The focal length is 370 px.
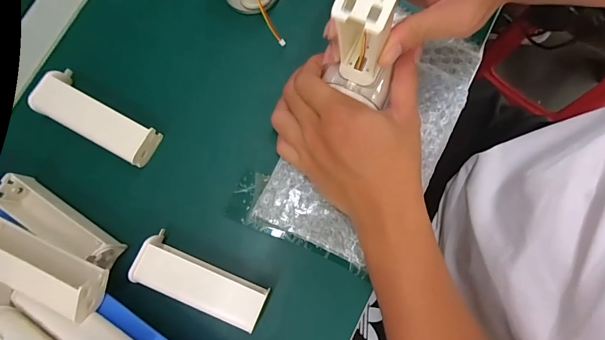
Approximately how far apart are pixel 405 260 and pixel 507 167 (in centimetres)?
16.1

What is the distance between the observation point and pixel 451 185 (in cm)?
42.5

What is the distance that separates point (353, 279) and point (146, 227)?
0.180 meters

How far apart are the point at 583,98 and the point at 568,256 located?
0.729 metres

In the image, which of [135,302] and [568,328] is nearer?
[568,328]

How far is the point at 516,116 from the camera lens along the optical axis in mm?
497

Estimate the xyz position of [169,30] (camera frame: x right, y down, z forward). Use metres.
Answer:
(-0.134, -0.141, 0.372)

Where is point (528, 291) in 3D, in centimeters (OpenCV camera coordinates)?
(16.8, 9.0, 27.3)

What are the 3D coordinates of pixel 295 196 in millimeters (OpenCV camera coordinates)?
(-6, 22, 309)

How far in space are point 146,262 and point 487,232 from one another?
0.284 m

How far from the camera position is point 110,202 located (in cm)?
31.9

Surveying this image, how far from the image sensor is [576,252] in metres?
0.256

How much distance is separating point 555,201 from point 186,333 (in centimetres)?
29.6

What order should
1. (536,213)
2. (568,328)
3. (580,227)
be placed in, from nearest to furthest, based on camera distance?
(568,328)
(580,227)
(536,213)

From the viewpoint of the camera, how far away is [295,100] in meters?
0.286

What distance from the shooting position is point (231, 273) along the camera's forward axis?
0.301 m

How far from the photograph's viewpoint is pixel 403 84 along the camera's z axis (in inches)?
10.86

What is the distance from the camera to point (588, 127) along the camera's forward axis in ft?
1.039

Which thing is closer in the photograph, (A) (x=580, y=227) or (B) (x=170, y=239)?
(A) (x=580, y=227)

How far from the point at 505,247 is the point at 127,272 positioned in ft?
0.984

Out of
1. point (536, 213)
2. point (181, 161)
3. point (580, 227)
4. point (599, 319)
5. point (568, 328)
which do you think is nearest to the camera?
point (599, 319)

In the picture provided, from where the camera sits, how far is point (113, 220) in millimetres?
311
